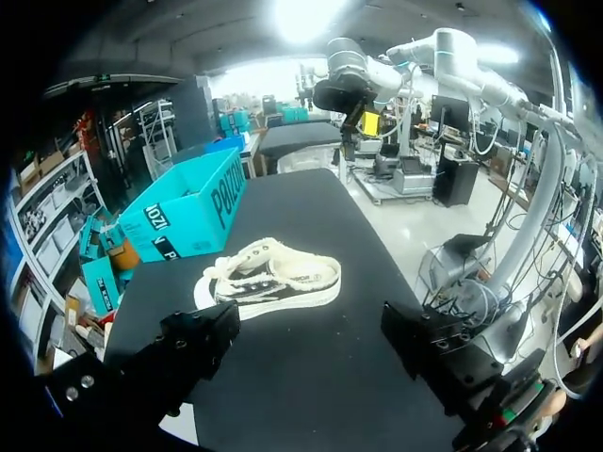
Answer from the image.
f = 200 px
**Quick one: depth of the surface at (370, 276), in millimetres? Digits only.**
356

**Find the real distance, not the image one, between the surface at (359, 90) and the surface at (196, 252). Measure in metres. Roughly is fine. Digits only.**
0.50

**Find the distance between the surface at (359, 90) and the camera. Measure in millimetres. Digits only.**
302

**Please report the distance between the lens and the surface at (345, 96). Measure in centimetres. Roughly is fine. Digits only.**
31

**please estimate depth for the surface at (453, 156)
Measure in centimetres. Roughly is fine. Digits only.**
155

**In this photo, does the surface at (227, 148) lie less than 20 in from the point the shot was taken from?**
no

